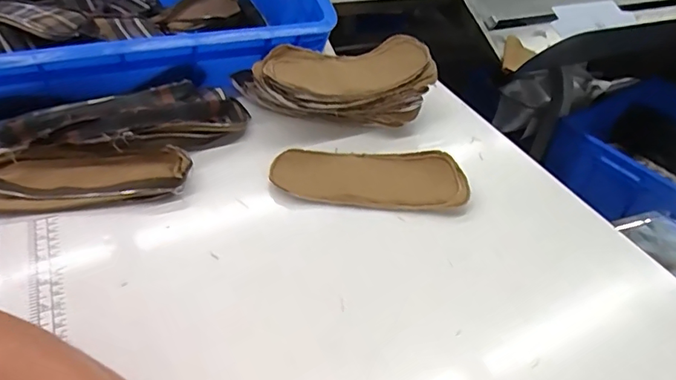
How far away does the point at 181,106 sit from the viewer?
49.4cm

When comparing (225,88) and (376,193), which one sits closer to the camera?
(376,193)

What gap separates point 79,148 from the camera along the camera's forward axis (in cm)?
45.9

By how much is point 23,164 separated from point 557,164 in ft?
3.688

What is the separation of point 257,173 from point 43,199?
19.1 centimetres

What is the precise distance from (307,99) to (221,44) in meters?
0.135

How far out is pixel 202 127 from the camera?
502 millimetres

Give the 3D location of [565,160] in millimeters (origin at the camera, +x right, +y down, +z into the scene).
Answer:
(555, -71, 1172)

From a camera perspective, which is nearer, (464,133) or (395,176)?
(395,176)

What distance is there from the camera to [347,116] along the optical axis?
55.2 cm

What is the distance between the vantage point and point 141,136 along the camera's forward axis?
0.473m

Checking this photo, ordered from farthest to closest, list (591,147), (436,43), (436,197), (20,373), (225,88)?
(436,43) > (591,147) > (225,88) > (436,197) > (20,373)

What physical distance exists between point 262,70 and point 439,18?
1.332 metres

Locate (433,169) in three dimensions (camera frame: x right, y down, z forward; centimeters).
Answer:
(10.0, -2.1, 50.3)

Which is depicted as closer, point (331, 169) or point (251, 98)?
point (331, 169)

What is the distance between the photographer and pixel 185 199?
45.7cm

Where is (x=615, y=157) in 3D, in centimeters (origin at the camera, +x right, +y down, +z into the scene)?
(61.2, -7.3, 106.2)

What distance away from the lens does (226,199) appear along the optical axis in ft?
1.506

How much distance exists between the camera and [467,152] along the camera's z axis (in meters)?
0.556

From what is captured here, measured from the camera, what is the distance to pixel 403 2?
38.52 inches

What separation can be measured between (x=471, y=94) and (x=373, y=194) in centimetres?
103.0

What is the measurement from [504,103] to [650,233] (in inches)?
20.46

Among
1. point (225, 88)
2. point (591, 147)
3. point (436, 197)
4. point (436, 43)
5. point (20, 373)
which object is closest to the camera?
point (20, 373)
